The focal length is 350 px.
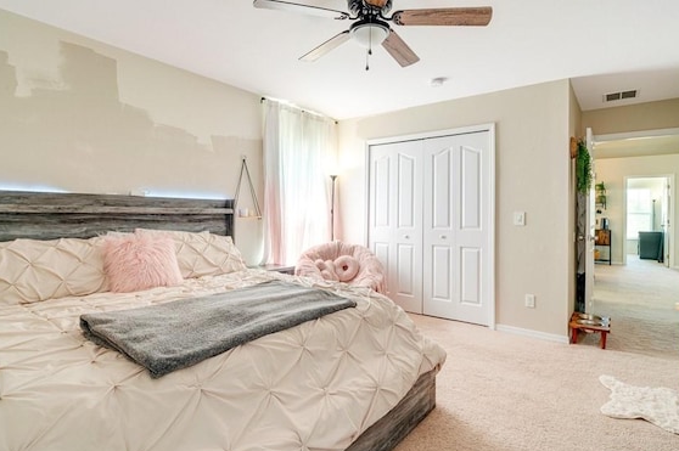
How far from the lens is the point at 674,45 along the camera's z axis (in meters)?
2.67

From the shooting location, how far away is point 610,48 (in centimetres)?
271

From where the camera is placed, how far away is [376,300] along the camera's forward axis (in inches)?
78.5

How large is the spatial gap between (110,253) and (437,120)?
351cm

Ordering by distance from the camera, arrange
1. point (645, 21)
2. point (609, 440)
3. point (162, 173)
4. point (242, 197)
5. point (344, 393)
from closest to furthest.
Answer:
point (344, 393) < point (609, 440) < point (645, 21) < point (162, 173) < point (242, 197)

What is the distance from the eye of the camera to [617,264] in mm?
8656

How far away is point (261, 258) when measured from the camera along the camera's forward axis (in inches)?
153

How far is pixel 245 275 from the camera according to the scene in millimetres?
2700

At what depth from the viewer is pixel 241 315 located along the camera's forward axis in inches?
59.6

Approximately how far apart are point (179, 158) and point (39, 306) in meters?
1.73

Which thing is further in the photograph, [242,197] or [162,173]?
[242,197]

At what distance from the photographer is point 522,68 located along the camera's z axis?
3.11m

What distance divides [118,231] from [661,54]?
4.52 metres

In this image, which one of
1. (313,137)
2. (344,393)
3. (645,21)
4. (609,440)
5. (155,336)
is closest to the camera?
(155,336)

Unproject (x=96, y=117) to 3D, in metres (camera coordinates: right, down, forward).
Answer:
(-1.84, -0.82, 2.65)

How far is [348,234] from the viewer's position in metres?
4.90

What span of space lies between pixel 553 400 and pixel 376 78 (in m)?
2.96

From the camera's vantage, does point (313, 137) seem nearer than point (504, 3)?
No

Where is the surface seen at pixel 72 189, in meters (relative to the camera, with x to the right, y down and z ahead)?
(-1.93, -0.27, 2.53)

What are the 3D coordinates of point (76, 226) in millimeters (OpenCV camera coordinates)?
(-1863, 8, 2477)

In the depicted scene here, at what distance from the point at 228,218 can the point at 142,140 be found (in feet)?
3.29

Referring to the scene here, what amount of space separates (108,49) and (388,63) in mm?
2245

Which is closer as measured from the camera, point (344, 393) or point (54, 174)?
point (344, 393)
